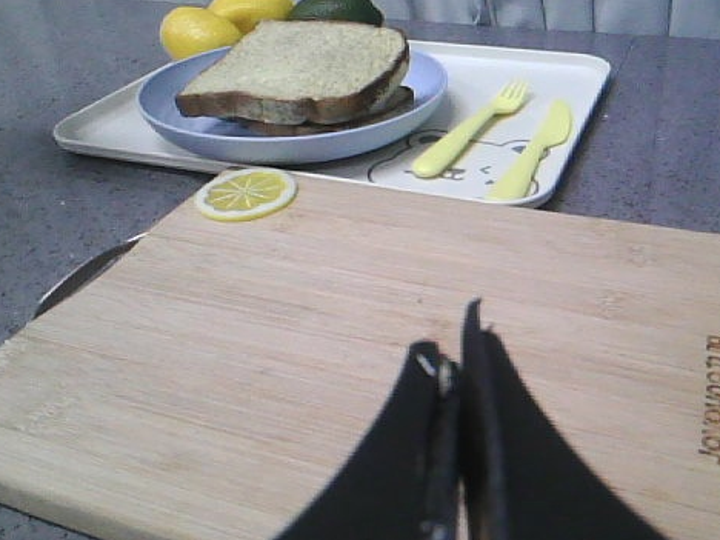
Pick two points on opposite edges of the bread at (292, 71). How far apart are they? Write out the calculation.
True size ≈ 14.2 cm
Opposite edges: (204, 70), (405, 74)
Size in pixels = √((405 − 204)² + (74 − 70)²) = 201 px
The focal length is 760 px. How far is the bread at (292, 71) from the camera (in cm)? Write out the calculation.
Distance = focal length × true size / size in pixels = 760 × 14.2 / 201 = 53.7 cm
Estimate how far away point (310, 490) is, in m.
0.268
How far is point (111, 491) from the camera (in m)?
0.272
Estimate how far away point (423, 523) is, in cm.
6.9
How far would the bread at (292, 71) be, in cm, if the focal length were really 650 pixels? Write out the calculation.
Distance = focal length × true size / size in pixels = 650 × 14.2 / 201 = 45.9 cm
